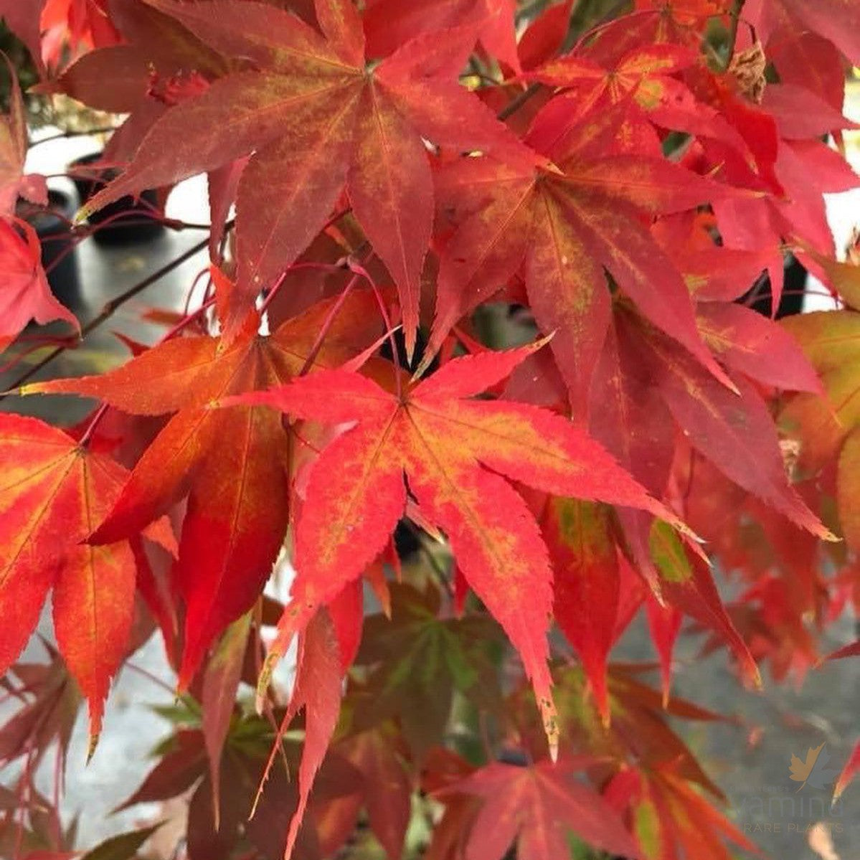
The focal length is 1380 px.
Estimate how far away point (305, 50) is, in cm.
28.3
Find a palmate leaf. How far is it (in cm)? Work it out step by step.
Location: (442, 488)
Edge pixels: (232, 399), (673, 519)
Apparent size = √((673 - 232)² + (519 - 399)²) = 457 px
Real size ≈ 9.0 cm
Distance from the camera = focal length × real size / apparent size = 1380 × 9.0 / 457 = 27.2 cm
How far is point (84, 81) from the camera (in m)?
0.324
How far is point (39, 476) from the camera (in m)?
0.292
